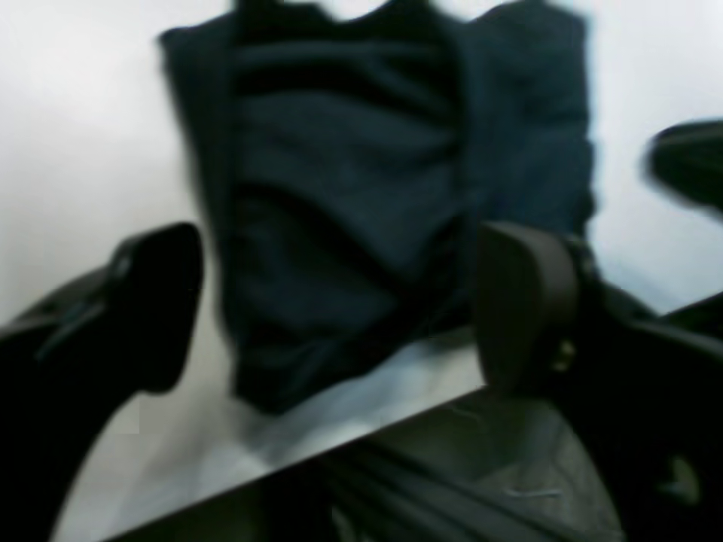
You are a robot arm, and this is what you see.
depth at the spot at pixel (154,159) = 16.8 centimeters
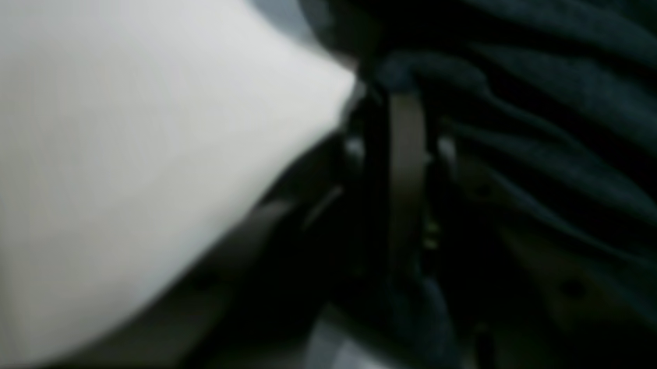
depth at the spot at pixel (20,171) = 11.8 centimeters
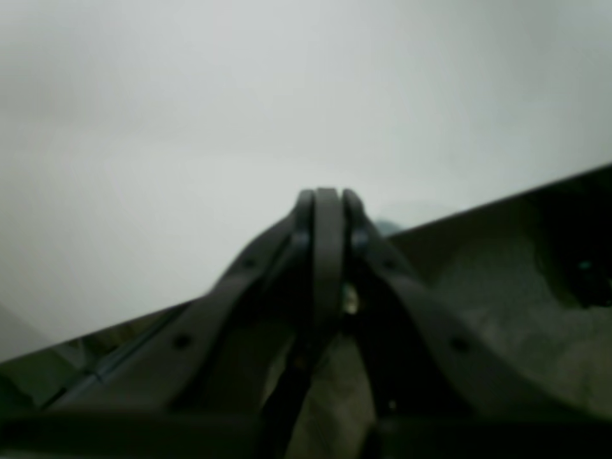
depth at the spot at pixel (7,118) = 18.7 centimeters
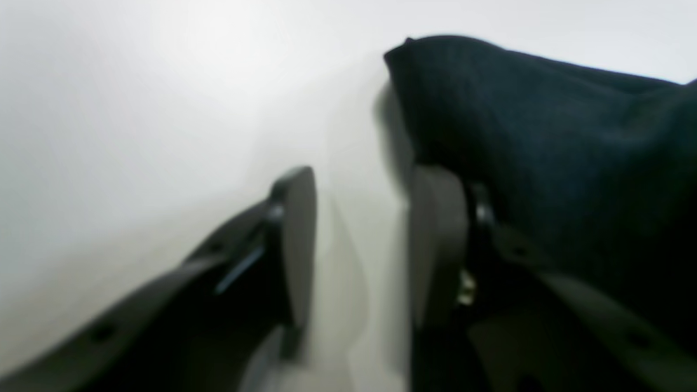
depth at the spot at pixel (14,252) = 9.7 centimeters
